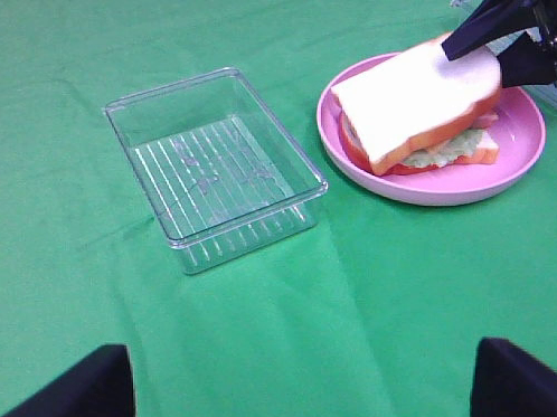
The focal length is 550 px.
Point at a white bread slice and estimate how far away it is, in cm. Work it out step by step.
Pixel: (418, 97)
Endpoints: (355, 131), (497, 61)
Size in the image = √((497 - 355)² + (131 - 61)²) = 158 px
Real size ≈ 13.3 cm
Depth = focal length × real size / size in the image = 550 × 13.3 / 158 = 46.3 cm
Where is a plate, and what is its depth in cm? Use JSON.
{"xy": [518, 131], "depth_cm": 53.3}
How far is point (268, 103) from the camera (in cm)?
58.6
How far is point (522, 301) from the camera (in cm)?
42.3
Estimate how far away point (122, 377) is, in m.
0.113
